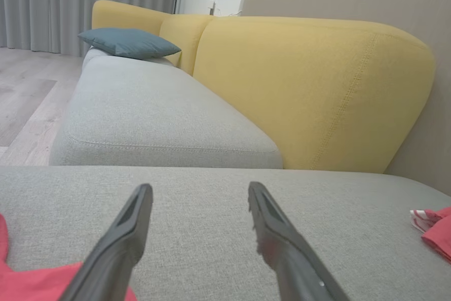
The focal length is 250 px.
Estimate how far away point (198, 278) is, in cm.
20.5
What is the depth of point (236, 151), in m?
0.600
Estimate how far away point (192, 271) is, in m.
0.211
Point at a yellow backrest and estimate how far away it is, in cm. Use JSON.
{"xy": [326, 78], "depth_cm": 60.0}
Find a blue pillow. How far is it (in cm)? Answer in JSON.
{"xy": [132, 43], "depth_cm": 143.8}
